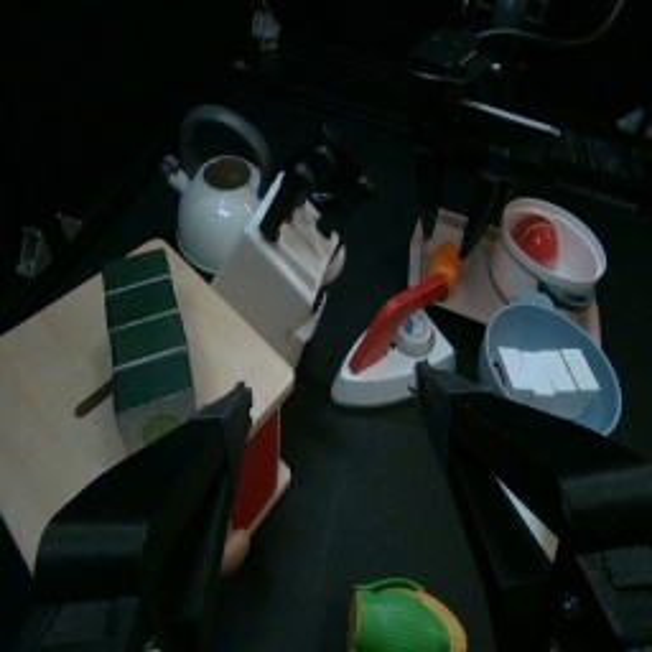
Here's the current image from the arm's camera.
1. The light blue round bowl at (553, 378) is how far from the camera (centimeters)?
39.2 centimeters
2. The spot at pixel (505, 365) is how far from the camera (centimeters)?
39.9 centimeters
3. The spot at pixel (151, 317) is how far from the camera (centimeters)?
23.2 centimeters
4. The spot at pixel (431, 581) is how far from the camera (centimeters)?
32.3 centimeters
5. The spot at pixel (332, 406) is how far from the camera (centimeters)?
40.3 centimeters
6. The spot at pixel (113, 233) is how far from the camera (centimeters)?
50.7 centimeters
